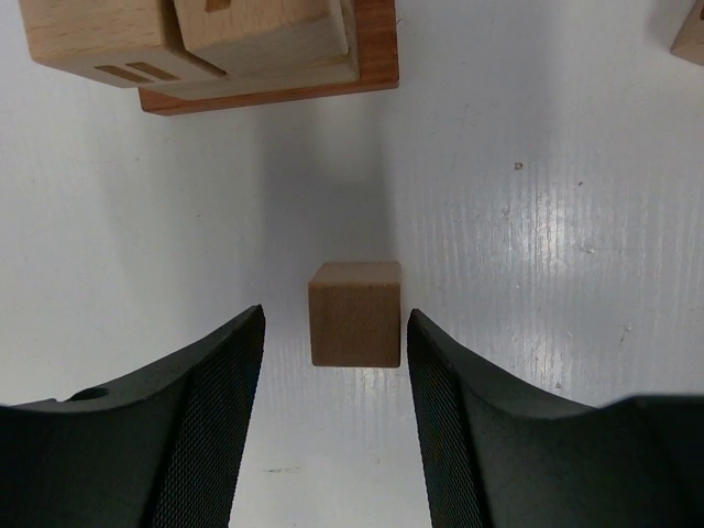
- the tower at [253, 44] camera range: 3.4 in
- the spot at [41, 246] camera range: 7.0 in
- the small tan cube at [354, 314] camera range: 5.4 in
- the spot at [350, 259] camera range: 6.5 in
